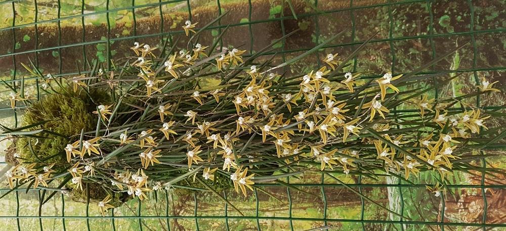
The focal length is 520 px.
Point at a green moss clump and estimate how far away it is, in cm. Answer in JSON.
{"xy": [56, 122], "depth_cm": 65.1}
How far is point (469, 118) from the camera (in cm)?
57.6
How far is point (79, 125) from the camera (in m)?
0.64
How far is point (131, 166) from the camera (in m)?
0.64
